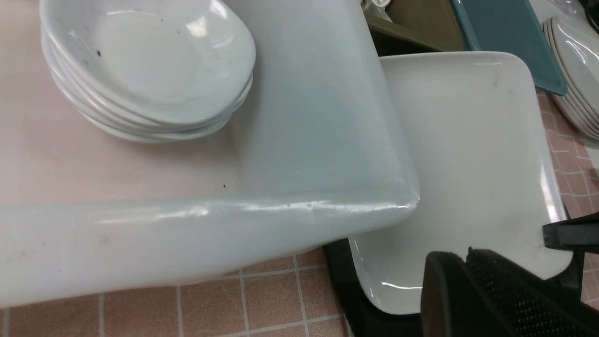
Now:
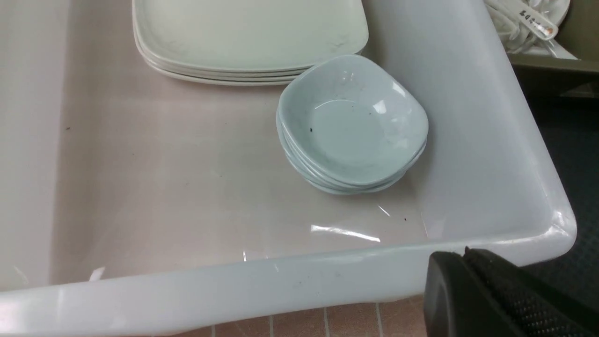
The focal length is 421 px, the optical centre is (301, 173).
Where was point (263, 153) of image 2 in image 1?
[17, 74]
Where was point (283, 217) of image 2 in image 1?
[43, 170]
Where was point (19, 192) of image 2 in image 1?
out of view
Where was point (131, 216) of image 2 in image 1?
out of view
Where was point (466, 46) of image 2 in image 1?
out of view
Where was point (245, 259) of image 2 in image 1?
out of view
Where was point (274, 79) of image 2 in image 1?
out of view
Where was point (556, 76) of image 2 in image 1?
[388, 43]
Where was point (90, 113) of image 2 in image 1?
out of view
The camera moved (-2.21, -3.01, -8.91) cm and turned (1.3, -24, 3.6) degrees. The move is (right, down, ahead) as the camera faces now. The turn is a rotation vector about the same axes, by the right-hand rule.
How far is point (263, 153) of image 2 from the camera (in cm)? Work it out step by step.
In image 1: (17, 74)
Lens distortion: small
Without the rotation = (17, 74) rotated by (-1.3, 24, -3.6) degrees = (223, 109)
Parallax in y = 109 − 153 = -44 px
Pixels from centre = 109 − 173 = -64 px
Depth = (focal length × move down − pixels from centre × move ahead) ÷ parallax = (421 × (-3.01) − (-64) × (-8.91)) ÷ (-44) = (-1267.21 − 570.24) ÷ (-44) = -1837.45 ÷ (-44) = 41.8 cm
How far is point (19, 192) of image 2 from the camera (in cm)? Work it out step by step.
In image 1: out of view, so can't triangulate
Depth by eye ≈ 31.4 cm
